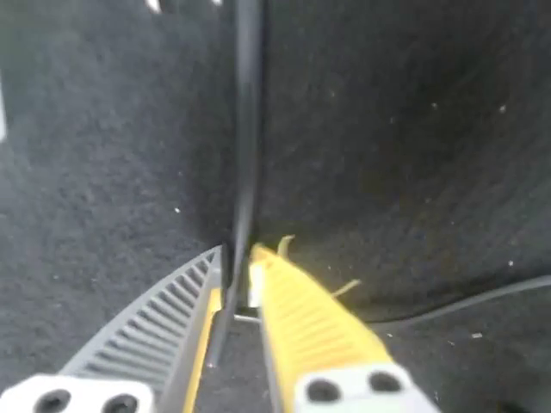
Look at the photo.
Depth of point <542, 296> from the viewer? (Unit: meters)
0.145 m
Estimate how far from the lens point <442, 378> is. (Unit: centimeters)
16.8 cm
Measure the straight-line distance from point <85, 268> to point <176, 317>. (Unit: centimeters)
3.8 cm
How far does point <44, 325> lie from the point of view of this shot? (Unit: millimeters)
124 mm
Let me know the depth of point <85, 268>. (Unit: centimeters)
11.3 cm
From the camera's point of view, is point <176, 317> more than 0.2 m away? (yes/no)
no
